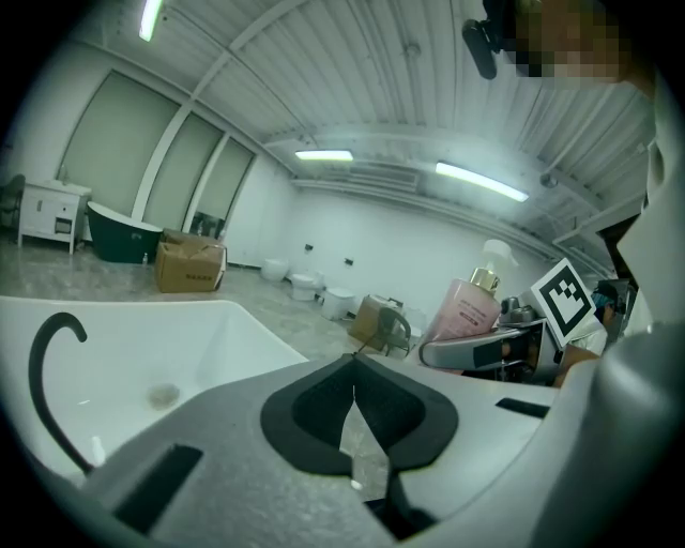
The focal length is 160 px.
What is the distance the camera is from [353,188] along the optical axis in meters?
3.12

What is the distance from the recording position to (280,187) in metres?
3.75

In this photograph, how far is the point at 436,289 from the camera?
9.234 ft

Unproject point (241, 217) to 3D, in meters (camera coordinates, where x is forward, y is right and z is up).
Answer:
(3.197, -2.412, 1.293)

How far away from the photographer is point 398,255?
3117 millimetres

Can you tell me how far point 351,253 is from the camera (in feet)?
11.49

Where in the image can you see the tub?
(194,344)

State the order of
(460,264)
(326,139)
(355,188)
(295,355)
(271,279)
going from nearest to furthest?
(295,355) → (326,139) → (460,264) → (355,188) → (271,279)

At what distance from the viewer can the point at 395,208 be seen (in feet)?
10.42

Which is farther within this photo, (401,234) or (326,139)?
(401,234)

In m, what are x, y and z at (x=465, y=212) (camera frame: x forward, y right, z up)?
(2.297, 2.001, 1.055)

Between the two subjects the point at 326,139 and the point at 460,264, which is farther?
the point at 460,264

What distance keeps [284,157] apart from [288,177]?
65.0 cm

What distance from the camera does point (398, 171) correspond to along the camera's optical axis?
2352 mm

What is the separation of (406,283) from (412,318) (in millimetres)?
691

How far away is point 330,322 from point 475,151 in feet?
10.64

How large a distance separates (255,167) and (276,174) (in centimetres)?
60.5

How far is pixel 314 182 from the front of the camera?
353.2cm

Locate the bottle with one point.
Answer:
(468, 311)
